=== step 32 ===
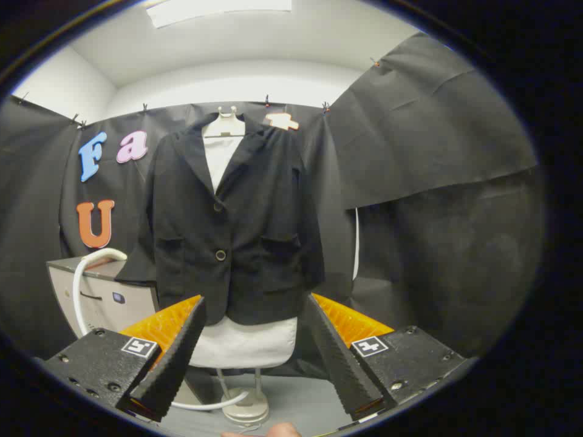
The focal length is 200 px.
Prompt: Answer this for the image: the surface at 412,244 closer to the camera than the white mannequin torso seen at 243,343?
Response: no

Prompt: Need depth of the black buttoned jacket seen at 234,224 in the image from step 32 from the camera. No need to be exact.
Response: The depth is 0.43 m.

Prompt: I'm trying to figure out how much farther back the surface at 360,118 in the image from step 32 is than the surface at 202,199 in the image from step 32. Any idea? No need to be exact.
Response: Something like 0.37 m.

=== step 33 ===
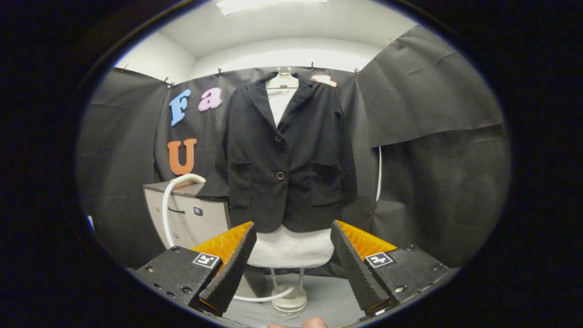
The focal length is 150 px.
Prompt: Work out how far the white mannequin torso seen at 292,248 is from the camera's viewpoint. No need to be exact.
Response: I'd say 0.39 m.

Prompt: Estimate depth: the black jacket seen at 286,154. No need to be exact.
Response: Its depth is about 0.43 m.

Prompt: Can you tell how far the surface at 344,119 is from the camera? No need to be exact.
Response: I'd estimate 0.49 m.

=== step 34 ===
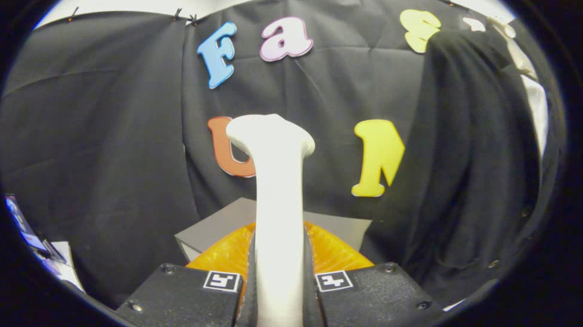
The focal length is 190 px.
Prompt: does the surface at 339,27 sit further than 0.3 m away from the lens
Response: yes

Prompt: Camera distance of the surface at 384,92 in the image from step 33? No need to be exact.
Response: Approximately 0.66 m.

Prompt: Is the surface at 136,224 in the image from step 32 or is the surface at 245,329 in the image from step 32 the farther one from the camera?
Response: I'd go with the surface at 136,224 in the image from step 32.

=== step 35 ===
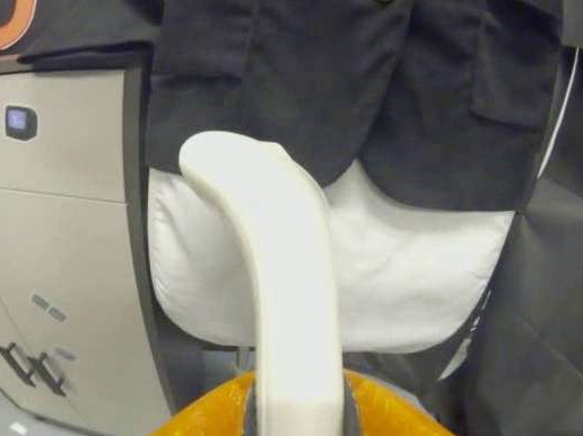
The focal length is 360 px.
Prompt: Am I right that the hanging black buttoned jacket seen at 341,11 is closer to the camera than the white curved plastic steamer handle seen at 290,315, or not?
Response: no

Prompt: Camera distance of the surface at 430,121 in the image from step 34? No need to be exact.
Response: 0.19 m from the camera.

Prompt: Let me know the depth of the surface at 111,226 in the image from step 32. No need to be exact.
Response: Close to 0.68 m.

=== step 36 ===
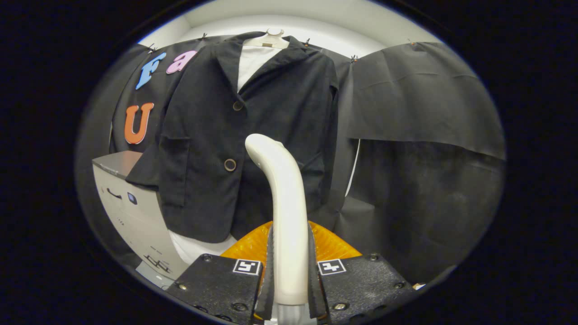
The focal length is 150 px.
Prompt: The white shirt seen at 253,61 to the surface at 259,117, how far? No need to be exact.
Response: roughly 0.18 m

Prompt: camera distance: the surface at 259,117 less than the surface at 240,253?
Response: no

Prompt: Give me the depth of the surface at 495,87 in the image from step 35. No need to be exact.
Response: Roughly 0.24 m.

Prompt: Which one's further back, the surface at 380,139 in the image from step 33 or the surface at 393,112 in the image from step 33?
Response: That would be the surface at 380,139 in the image from step 33.

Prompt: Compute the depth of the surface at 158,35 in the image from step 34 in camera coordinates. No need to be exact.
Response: Somewhere near 0.49 m.

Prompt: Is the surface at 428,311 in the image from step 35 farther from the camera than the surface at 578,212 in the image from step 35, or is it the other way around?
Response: The surface at 578,212 in the image from step 35 is deeper.

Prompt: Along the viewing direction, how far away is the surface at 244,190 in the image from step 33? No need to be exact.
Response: It's about 0.41 m away.

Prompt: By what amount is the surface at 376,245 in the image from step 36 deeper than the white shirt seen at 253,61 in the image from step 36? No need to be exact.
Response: About 0.34 m.

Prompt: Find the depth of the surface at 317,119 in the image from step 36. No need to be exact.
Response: 0.28 m, roughly.

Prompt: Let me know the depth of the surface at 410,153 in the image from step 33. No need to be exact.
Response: Its depth is about 0.60 m.

